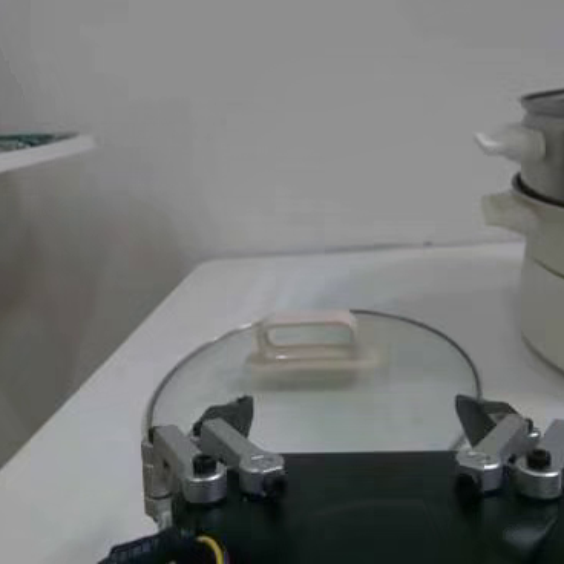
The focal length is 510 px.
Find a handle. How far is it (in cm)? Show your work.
Pixel: (514, 141)
Opposite edges: (477, 143), (544, 143)
Apparent span = 544 - 477 = 67 px
Actual span ≈ 5.2 cm
Depth = focal length * actual span / apparent span = 510 * 5.2 / 67 = 39.6 cm
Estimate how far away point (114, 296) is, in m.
0.86
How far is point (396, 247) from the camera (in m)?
0.78
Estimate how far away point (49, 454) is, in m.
0.40
